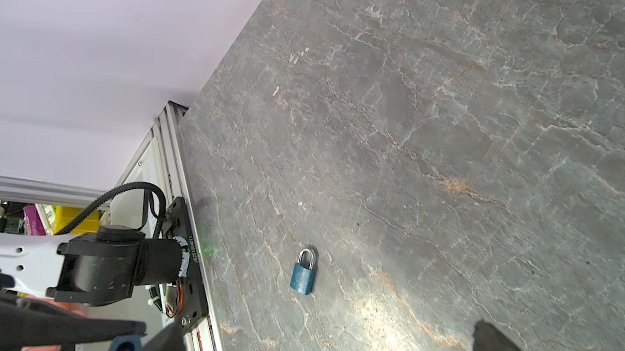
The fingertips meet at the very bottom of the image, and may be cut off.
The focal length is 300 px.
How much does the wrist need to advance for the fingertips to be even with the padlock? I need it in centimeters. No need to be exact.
It's 17 centimeters.
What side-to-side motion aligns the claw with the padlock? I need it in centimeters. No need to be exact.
Should be 2 centimeters left.
